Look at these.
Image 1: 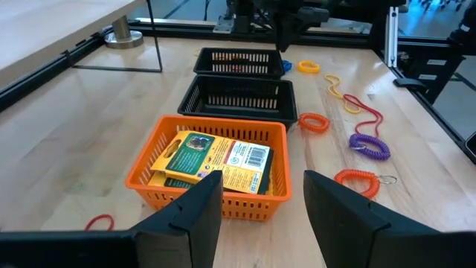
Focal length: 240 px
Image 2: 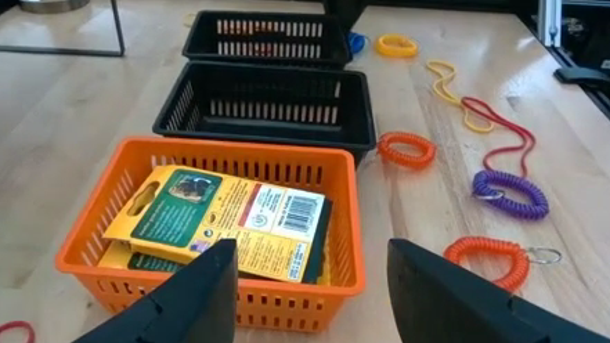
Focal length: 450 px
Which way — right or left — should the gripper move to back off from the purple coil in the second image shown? Left.
